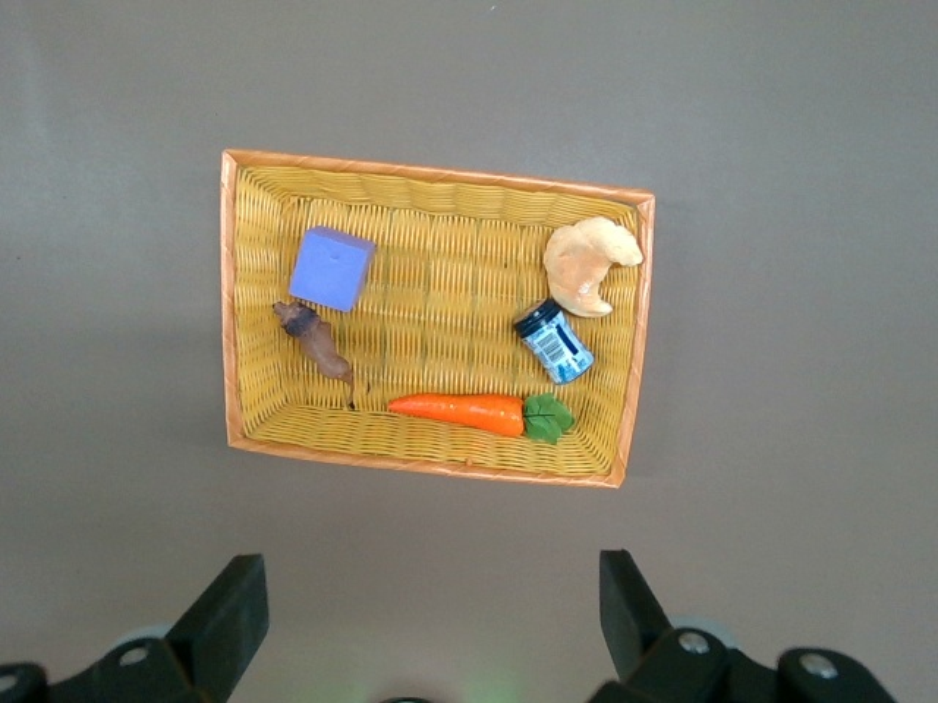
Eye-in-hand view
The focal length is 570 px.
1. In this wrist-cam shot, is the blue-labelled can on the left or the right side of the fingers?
Right.
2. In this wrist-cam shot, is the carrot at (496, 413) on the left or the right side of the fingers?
Right.
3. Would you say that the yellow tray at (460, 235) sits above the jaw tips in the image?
Yes.
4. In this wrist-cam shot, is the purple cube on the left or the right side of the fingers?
Left.
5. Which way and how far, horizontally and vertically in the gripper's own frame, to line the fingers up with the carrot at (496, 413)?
Right: 0.038 m / down: 0.045 m.
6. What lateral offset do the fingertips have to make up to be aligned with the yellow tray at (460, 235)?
Right: 0.003 m.
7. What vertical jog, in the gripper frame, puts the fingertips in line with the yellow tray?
Up: 0.130 m.
